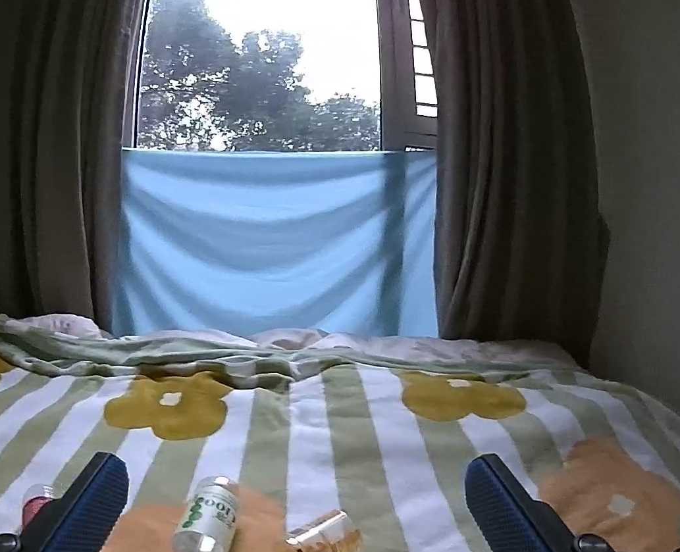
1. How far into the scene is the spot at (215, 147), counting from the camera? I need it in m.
about 1.24 m
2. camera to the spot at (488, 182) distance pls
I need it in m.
about 1.12 m
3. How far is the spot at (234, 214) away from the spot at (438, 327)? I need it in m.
about 0.74 m
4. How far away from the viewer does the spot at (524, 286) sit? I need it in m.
about 1.19 m
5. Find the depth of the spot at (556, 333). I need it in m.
about 1.20 m
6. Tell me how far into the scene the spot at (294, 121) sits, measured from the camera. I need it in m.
about 1.28 m
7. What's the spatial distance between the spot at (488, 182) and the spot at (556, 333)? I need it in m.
about 0.54 m
